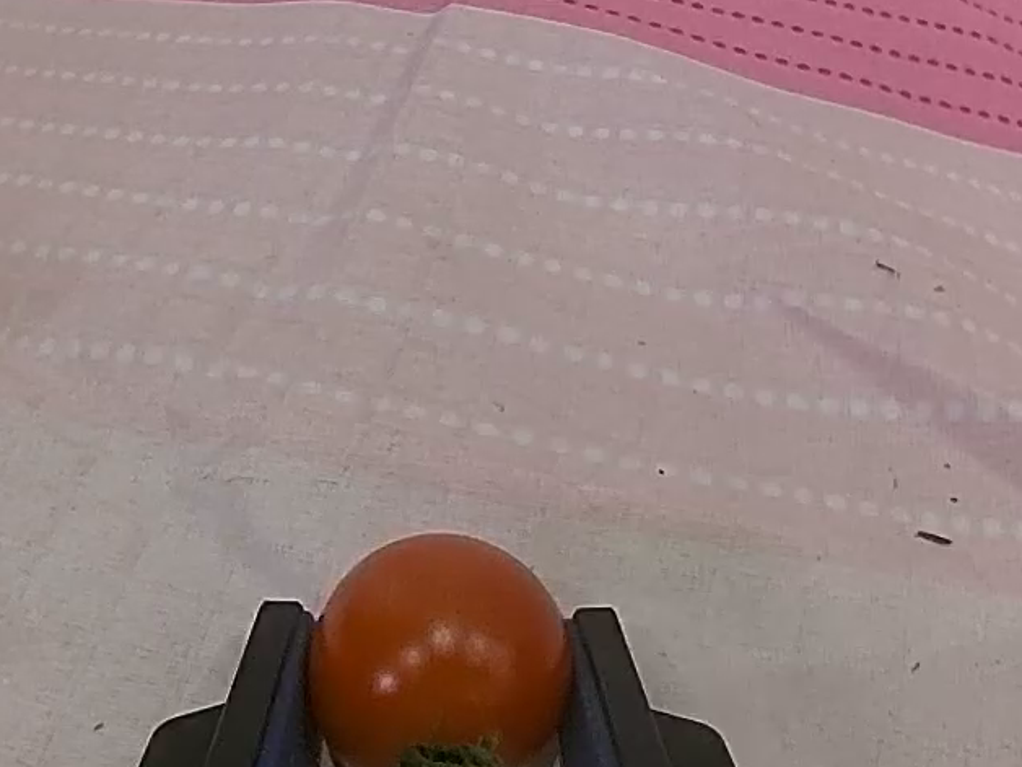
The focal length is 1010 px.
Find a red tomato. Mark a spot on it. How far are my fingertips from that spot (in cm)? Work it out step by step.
Where the fingertips would meet: pixel (438, 653), depth ~ 12.9 cm
Red tomato: pixel (436, 684), depth ~ 10.1 cm
Forward = object depth - fingertip depth = 10.1 - 12.9 = -2.8 cm
Right of the fingertips ~ 0.0 cm
Down from the fingertips ~ -0.5 cm
Distance = sqrt(forward**2 + right**2 + down**2) = sqrt((-2.8)**2 + 0.0**2 + (-0.5)**2) = 2.8 cm
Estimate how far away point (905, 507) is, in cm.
14.4
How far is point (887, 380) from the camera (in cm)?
16.0
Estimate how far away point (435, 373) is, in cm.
16.0
